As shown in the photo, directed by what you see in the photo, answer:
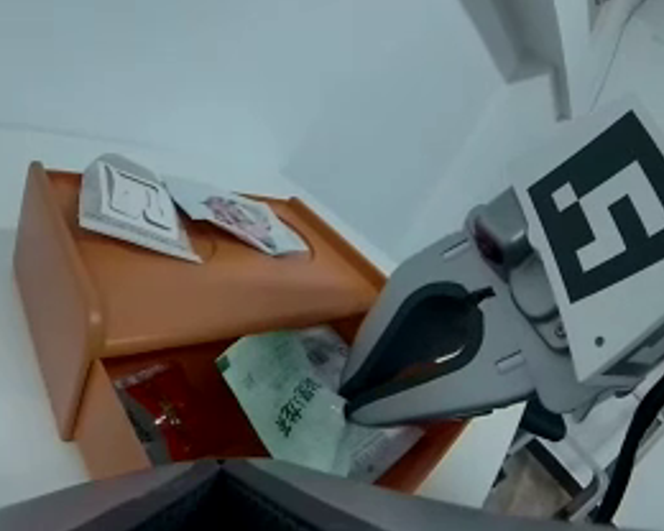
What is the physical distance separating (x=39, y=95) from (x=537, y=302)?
21.54 inches

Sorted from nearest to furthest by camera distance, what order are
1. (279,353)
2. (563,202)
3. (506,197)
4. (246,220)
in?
(563,202) → (506,197) → (279,353) → (246,220)

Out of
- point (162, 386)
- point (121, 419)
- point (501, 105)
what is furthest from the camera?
point (501, 105)

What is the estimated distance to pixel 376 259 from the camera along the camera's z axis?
649 mm

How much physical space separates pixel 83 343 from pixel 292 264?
16.8cm

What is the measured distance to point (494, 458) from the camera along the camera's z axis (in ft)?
1.186

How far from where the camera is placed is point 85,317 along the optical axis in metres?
0.124

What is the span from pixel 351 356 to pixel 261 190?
1.536ft

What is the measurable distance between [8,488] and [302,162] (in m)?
0.830

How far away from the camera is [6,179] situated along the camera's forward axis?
0.275 m

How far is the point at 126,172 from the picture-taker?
0.693 ft

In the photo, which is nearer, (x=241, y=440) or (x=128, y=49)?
(x=241, y=440)

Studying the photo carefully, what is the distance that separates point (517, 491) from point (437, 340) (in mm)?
2271

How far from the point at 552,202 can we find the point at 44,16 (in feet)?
1.717

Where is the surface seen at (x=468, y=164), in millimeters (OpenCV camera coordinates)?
(599, -430, 1688)

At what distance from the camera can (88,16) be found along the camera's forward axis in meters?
0.366

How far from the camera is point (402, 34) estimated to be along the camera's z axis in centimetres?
85.1

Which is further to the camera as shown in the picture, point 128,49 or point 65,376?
point 128,49

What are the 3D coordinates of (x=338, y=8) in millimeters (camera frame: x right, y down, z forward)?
(34, -481, 668)

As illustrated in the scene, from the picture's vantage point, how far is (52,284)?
0.149m

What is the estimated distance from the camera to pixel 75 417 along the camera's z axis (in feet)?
0.464

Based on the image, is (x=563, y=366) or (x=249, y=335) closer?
(x=563, y=366)

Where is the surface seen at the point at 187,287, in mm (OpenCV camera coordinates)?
(-73, 11, 187)
